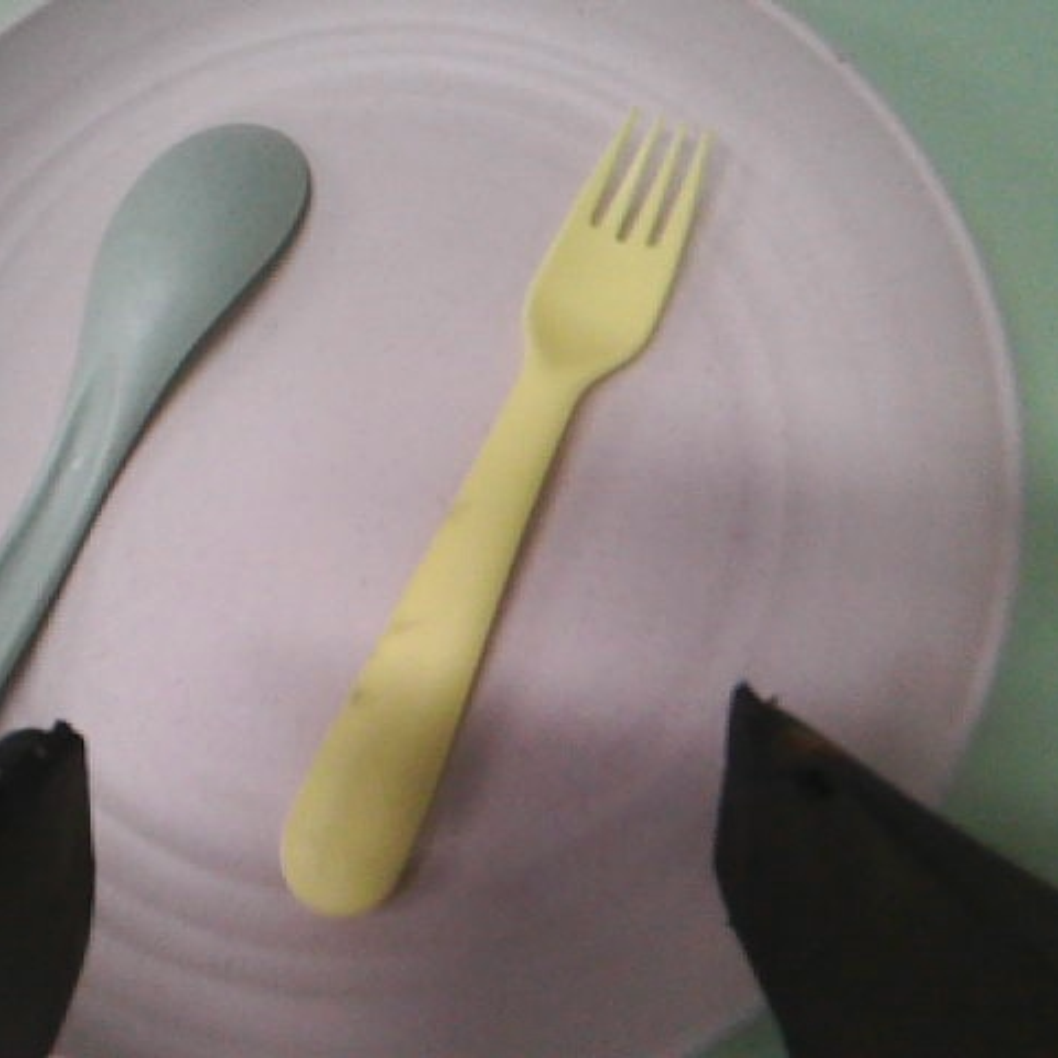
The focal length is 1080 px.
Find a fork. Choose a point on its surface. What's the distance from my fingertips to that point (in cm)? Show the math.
Where the fingertips would meet: at (404, 801), depth ≈ 11.7 cm
Fork: at (596, 298), depth ≈ 21.5 cm
Forward = object depth - fingertip depth = 21.5 - 11.7 = 9.8 cm
Right of the fingertips ≈ 4.0 cm
Down from the fingertips ≈ -7.2 cm
Total distance = √(forward² + right² + down²) = √(9.8² + 4.0² + (-7.2)²) = 12.8 cm
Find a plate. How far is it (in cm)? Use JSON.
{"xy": [783, 501], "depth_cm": 20.5}
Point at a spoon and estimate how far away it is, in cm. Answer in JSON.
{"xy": [210, 214], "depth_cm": 21.9}
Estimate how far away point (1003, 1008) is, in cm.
6.6
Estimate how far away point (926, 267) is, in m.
0.189
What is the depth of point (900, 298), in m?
0.192
